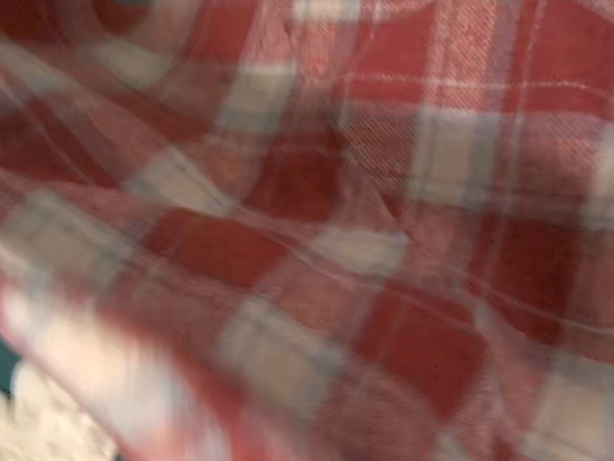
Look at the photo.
Could you check which is nearer to the camera, pixel (x=355, y=2) or pixel (x=495, y=157)? pixel (x=495, y=157)
Compute the depth difference, pixel (x=400, y=142) minus pixel (x=578, y=132). [cm] 3.8
Which is further into the scene, pixel (x=411, y=178) or pixel (x=262, y=83)? pixel (x=262, y=83)
Please give distance of pixel (x=262, y=83) from pixel (x=578, y=132). [cm] 17.9
Where along the depth axis is pixel (x=447, y=68), counting from the camera (cm)? 28.7
Checking: how far is pixel (x=495, y=157) from pixel (x=355, y=2) (cm)? 12.1
